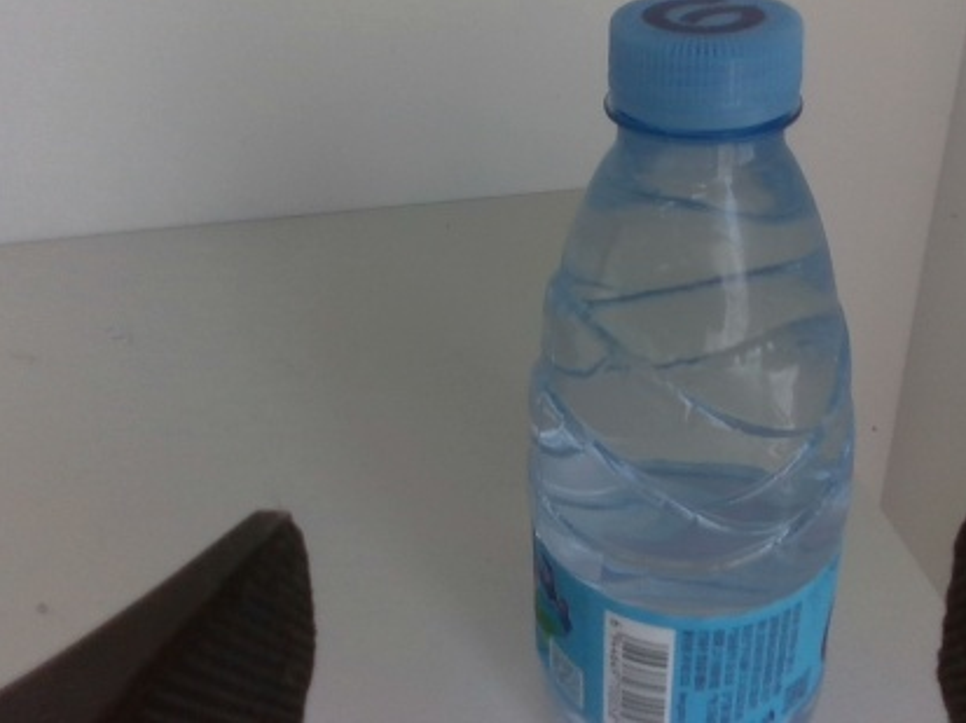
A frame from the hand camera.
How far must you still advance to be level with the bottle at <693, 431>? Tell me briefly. The along-axis distance from the fingertips to the bottle at <693, 431> works out to 0.066 m.
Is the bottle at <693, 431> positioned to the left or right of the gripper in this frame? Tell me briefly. Measured against the claw, the bottle at <693, 431> lies right.
